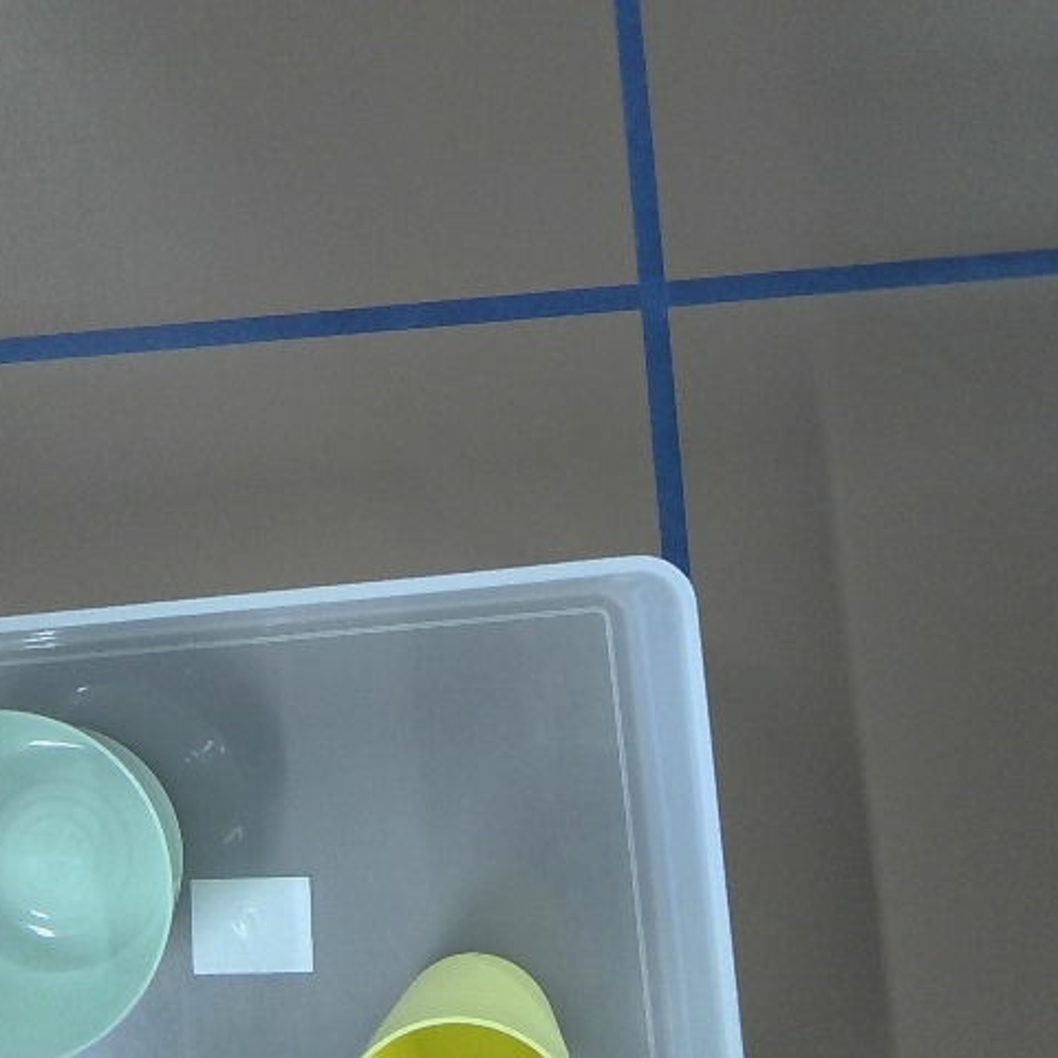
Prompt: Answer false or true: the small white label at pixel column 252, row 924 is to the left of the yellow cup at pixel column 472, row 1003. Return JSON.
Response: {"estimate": "true"}

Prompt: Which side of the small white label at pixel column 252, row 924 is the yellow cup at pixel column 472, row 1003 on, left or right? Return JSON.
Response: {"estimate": "right"}

